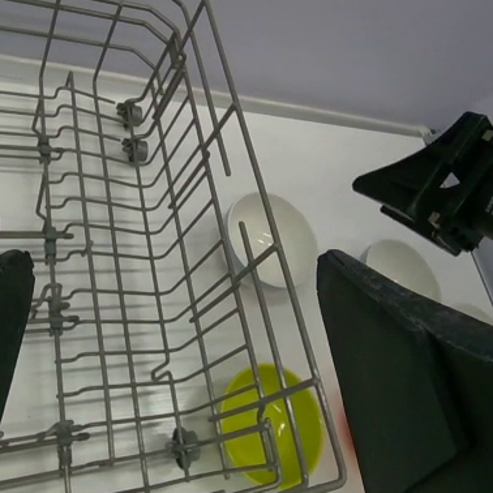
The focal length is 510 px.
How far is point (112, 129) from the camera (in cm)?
61.1
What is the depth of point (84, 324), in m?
0.48
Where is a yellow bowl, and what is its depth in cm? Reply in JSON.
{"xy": [245, 450], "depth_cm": 48.9}
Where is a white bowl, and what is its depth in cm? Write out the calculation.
Location: (393, 258)
Endpoints: (371, 246), (437, 282)
Span in the image = √((437 - 371)² + (282 - 246)²) = 75 px
Physical span ≈ 9.8 cm
Distance = focal length · physical span / span in the image = 510 · 9.8 / 75 = 66.6 cm
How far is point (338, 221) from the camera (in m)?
0.71
